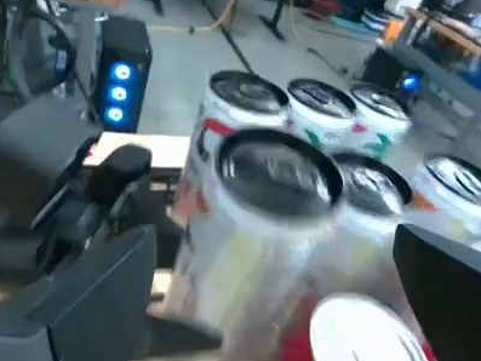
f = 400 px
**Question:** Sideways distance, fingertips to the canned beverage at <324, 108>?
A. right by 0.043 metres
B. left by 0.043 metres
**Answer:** A

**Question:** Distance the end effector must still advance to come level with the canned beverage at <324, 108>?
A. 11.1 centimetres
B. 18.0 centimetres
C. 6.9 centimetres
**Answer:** B

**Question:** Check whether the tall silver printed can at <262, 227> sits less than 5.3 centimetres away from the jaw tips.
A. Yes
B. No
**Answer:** A

